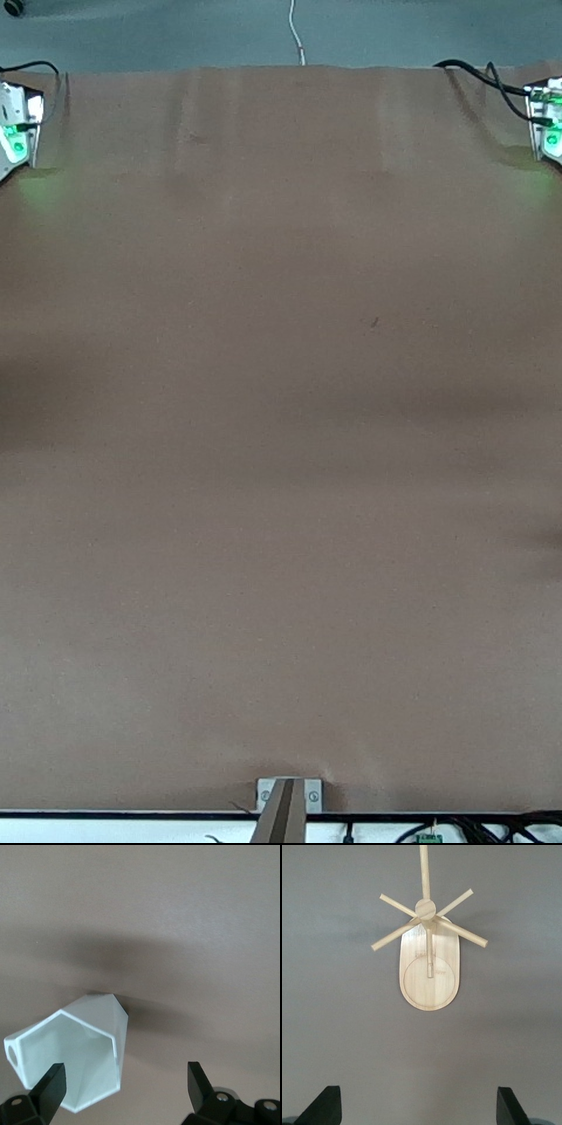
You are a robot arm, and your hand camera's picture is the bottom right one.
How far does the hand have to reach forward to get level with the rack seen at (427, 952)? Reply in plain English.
Moving straight along its axis, the tool tip reaches the level of the rack seen at (427, 952) after 425 mm.

